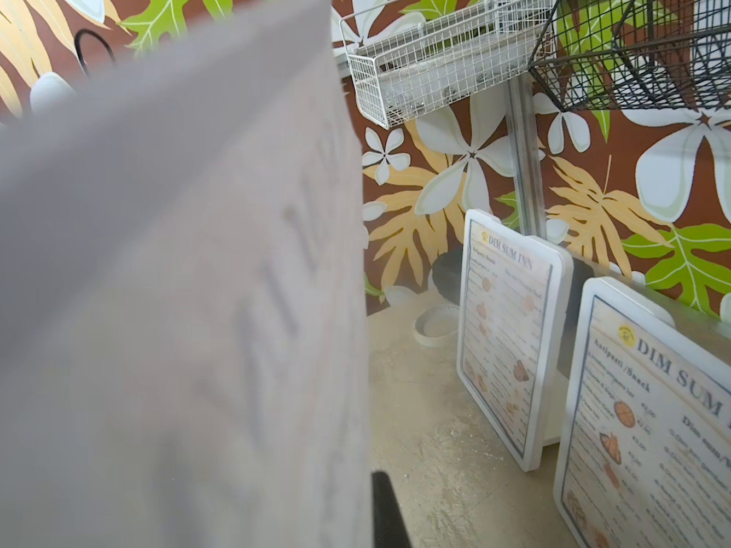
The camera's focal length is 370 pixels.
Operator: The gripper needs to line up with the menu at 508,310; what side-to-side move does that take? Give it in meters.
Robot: right: 0.141 m
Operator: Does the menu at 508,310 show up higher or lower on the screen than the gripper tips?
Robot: higher
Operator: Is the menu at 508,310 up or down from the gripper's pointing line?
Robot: down
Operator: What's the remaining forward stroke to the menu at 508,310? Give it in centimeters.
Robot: approximately 25.9 cm
